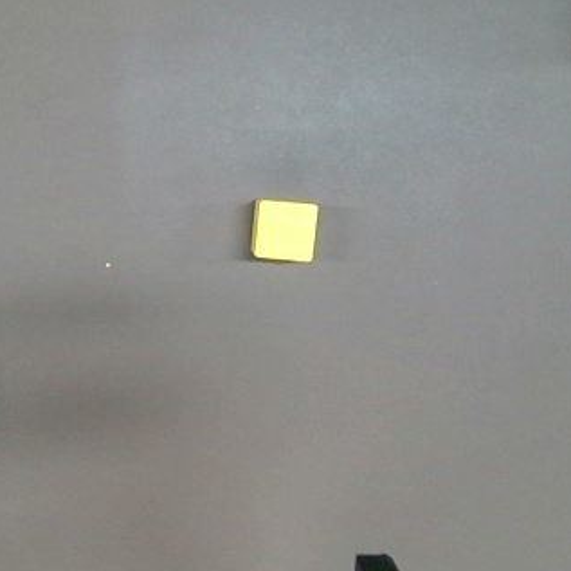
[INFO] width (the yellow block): 5.2 centimeters.
